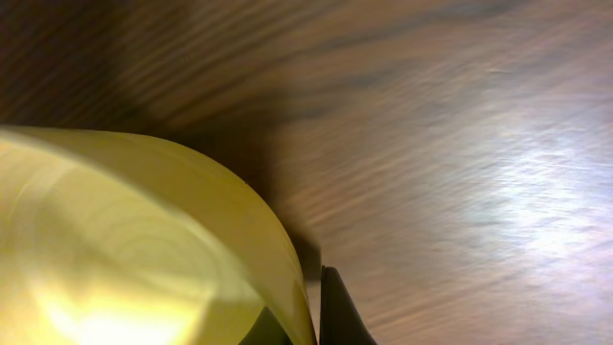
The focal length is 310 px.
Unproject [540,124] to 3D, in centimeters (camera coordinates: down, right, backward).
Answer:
(-1.3, 6.3, -8.2)

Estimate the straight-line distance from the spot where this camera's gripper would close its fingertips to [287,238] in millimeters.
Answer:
15

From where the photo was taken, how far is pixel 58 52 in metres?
0.085

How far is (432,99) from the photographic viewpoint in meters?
0.082

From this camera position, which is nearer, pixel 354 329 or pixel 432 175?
pixel 354 329

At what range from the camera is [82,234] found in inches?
3.91

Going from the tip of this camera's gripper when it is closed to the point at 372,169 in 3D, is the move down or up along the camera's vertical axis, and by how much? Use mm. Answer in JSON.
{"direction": "up", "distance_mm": 35}

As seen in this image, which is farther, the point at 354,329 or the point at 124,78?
the point at 124,78

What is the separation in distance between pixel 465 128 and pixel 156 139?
0.085 m

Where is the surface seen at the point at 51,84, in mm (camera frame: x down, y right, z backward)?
(-25, -72, -88)

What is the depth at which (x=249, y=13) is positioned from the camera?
7.8cm

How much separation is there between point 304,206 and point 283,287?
2.7 cm

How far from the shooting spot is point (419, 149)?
0.086 meters

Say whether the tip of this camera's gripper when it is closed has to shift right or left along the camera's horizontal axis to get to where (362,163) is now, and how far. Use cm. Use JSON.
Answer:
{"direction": "right", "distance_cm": 1.7}

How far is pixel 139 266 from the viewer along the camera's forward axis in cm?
10.1

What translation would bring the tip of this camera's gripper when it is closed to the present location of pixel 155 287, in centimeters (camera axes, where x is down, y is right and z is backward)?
(0.4, -4.9, -0.8)

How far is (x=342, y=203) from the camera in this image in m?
0.094

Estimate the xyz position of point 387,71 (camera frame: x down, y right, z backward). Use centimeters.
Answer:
(-2.6, 2.2, -8.0)

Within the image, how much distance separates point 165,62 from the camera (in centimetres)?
8.4

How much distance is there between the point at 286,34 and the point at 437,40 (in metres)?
0.038

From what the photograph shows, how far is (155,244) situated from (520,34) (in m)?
0.118

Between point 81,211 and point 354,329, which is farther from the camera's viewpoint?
point 81,211

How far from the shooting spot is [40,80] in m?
0.088

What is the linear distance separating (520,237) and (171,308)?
114 millimetres

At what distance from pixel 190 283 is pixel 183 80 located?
6.4 cm
